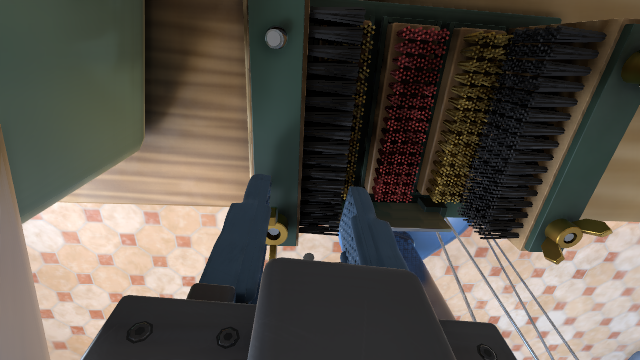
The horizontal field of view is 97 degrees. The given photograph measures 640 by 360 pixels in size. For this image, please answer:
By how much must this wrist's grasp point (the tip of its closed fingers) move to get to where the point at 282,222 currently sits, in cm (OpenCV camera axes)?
(-1.5, 1.3, 1.0)

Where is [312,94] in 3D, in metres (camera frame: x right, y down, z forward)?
(-0.005, -0.053, 0.175)

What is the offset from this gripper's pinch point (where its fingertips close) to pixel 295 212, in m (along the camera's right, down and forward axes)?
(-0.008, 0.008, 0.021)

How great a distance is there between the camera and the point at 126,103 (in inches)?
8.40

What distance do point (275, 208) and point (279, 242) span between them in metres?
0.026

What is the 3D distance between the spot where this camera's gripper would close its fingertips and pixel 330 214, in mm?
47

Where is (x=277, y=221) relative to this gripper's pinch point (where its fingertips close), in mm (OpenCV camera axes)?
(-18, 12, 8)

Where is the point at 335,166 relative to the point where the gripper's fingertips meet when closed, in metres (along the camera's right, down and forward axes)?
(0.017, -0.021, 0.033)

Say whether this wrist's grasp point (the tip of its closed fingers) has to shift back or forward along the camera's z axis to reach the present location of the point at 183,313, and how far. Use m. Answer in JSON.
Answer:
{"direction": "back", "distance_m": 0.094}

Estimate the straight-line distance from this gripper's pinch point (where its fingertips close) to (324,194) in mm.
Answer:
31

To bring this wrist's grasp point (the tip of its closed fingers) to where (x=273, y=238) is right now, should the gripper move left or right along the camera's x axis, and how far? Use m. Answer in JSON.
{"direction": "left", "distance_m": 0.021}

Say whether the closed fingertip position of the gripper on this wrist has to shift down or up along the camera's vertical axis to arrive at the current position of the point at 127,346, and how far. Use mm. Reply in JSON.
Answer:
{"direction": "down", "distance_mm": 21}

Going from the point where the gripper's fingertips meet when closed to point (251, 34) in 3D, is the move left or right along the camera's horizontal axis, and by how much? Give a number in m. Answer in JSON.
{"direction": "left", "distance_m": 0.026}

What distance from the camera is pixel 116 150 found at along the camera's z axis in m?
0.213

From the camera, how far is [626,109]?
0.532 feet

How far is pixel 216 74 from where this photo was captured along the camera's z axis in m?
0.256

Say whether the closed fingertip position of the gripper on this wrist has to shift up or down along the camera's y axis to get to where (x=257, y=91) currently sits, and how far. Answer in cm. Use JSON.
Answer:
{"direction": "up", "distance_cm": 5.8}

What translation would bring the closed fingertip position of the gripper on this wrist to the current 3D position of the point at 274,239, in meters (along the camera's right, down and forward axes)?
(-0.020, 0.024, 0.013)
